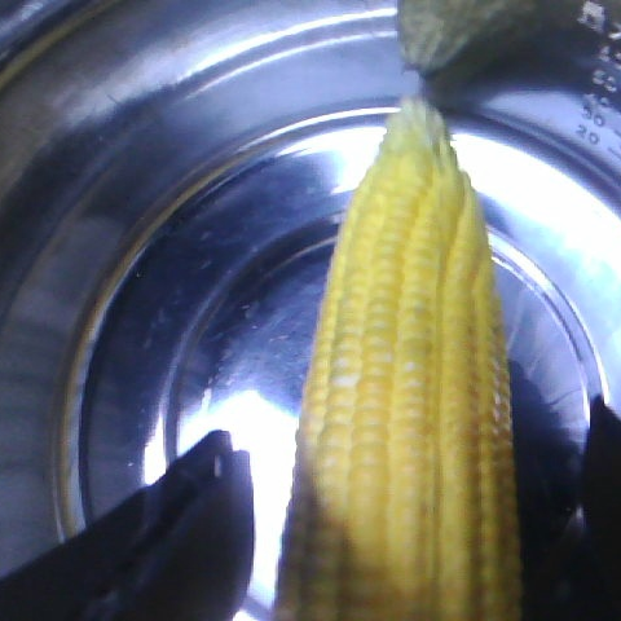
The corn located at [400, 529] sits 2 cm from the gripper's fingertips.
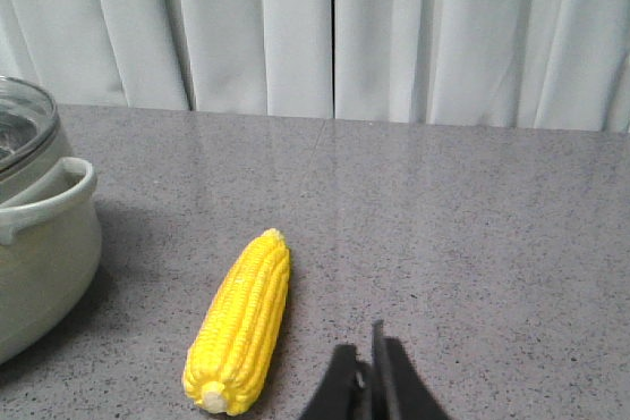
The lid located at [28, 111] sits 42 cm from the gripper's fingertips.
